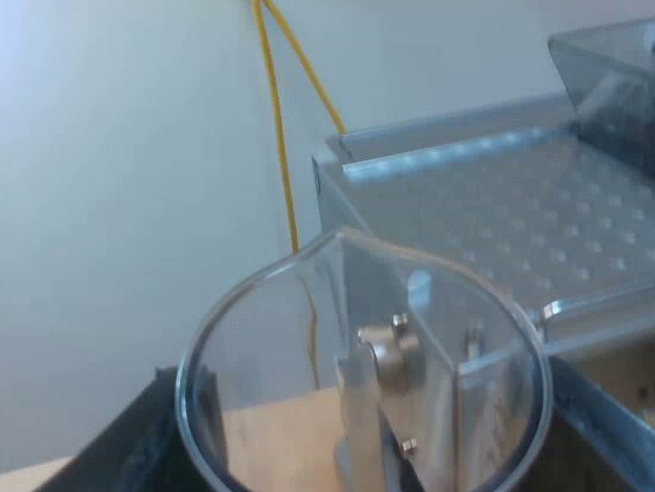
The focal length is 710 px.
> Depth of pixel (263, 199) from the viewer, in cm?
115.9
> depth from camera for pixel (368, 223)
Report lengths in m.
0.382
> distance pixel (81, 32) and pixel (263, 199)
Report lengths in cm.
35.7
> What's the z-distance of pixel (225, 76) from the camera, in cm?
109.4
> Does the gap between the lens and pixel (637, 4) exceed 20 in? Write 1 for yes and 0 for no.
1
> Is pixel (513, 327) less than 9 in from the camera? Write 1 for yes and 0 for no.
1
